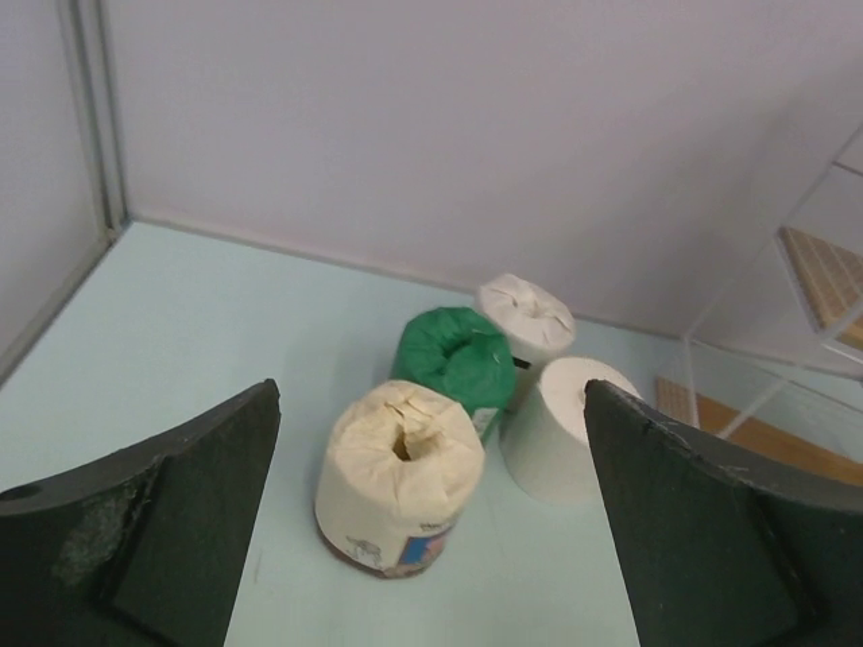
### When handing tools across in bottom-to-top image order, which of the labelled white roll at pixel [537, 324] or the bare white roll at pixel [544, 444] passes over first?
The bare white roll

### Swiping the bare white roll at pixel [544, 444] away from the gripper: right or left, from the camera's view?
Right

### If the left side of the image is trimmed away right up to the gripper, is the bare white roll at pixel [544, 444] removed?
No

